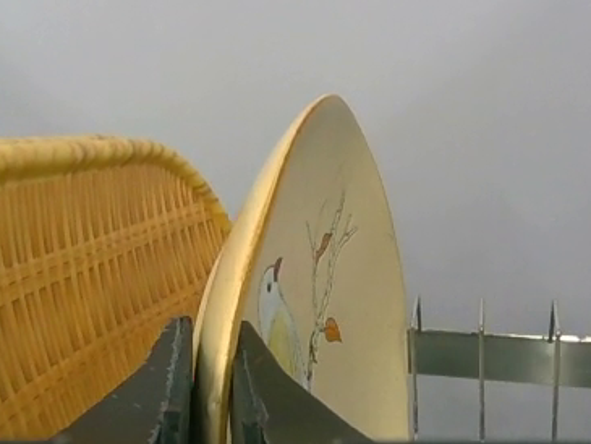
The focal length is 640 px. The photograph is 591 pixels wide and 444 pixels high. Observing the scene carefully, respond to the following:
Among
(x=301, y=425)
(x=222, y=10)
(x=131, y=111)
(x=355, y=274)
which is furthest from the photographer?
(x=131, y=111)

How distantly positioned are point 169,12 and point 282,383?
0.365 metres

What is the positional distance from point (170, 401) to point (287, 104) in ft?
1.157

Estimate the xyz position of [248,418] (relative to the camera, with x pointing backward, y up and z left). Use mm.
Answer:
(-88, -28, 7)

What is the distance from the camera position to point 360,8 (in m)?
0.392

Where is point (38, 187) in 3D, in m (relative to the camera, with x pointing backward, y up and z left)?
(-0.179, 0.010, 0.075)

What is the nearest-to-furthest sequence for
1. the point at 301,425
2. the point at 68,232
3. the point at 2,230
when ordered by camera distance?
1. the point at 301,425
2. the point at 2,230
3. the point at 68,232

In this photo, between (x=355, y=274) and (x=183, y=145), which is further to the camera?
(x=183, y=145)

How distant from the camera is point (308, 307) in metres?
0.197

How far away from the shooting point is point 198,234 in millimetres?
272

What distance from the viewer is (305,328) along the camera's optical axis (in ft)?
0.636

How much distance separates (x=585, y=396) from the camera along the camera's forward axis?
0.485 m

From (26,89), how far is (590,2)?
37.6 cm

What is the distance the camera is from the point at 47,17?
436 mm

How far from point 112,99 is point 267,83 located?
0.389 feet

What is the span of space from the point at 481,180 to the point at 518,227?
4.2cm

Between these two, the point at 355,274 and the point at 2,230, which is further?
the point at 355,274

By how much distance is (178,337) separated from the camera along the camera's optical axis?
126 mm

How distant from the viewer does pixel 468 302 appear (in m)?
0.470

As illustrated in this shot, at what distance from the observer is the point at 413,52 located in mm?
397

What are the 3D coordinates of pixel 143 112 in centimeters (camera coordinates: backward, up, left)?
(-45.5, 7.9, 11.1)

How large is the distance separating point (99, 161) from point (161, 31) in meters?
0.241

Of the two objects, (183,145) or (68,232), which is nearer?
(68,232)
